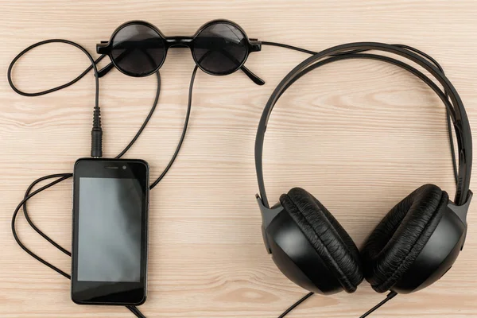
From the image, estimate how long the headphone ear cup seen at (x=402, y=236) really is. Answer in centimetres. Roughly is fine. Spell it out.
nine centimetres
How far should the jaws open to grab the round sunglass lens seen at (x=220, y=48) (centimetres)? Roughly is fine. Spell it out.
five centimetres
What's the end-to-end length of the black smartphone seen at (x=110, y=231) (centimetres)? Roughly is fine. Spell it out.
thirteen centimetres
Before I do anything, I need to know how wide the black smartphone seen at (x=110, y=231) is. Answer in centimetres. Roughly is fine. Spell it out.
seven centimetres
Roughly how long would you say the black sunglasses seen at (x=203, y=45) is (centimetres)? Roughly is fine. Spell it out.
fifteen centimetres
